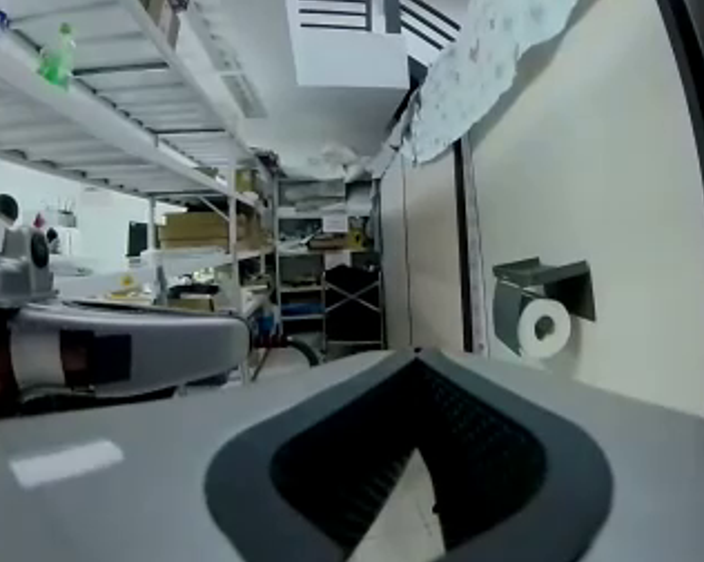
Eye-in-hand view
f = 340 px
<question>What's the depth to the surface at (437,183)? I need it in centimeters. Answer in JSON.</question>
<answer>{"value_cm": 128.0}</answer>
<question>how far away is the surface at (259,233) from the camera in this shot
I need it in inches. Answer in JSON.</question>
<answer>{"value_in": 128.6}</answer>
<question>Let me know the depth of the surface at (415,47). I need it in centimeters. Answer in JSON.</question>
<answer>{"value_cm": 288.8}</answer>
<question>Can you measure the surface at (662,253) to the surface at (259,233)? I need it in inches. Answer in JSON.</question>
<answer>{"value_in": 128.5}</answer>
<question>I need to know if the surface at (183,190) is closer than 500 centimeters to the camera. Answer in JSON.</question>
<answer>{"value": true}</answer>
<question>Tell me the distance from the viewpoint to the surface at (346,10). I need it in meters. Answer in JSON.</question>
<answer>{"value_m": 2.801}</answer>
